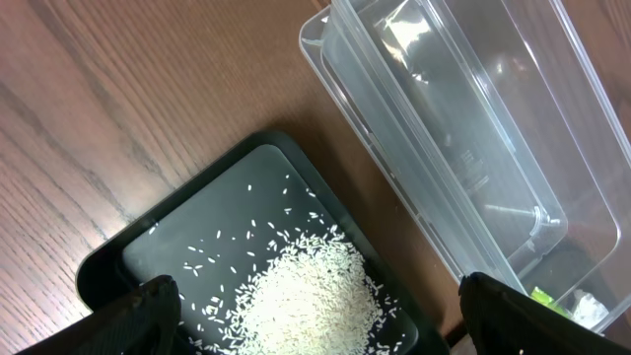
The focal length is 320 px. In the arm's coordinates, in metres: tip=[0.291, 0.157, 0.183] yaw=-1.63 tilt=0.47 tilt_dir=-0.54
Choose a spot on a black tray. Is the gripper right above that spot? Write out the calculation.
Black tray: pixel (266, 164)
Spot straight below the gripper: (266, 208)
Gap right in the picture ≈ 0.000 m
Gap up in the picture ≈ 0.038 m
Picture right, in the arm's axes = (cos(yaw), sin(yaw)) = (cos(-1.63), sin(-1.63)) = (-0.059, -0.998)
Picture up, in the arm's axes = (-sin(yaw), cos(yaw)) = (0.998, -0.059)
Move = gap right × picture right + gap up × picture up = 0.000 × (-0.059, -0.998) + 0.038 × (0.998, -0.059) = (0.038, -0.002) m
Goal = tip + move = (0.291, 0.157) + (0.038, -0.002) = (0.329, 0.155) m
Distance to move = √(0.038² + (-0.002)²) = 0.038 m
Lined up (within 0.02 m)? 0.038 ≥ 0.02, so no
